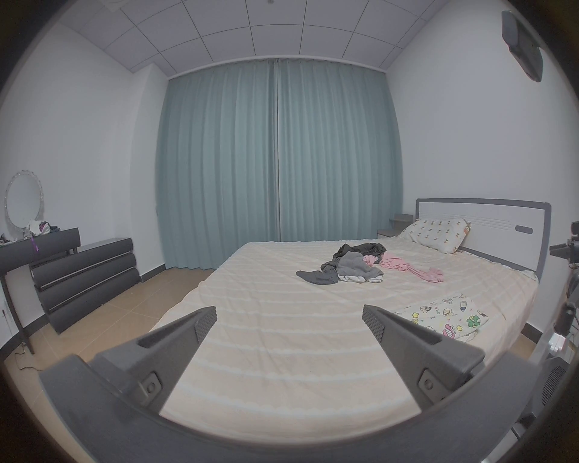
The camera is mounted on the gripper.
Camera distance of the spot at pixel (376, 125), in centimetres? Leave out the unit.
165.6

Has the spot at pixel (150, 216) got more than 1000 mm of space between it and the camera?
yep

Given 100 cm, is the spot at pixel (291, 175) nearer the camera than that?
nope

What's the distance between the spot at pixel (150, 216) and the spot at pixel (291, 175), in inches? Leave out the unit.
72.4

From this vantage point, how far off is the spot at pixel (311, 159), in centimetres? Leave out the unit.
170.8

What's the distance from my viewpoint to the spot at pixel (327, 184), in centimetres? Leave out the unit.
176.6

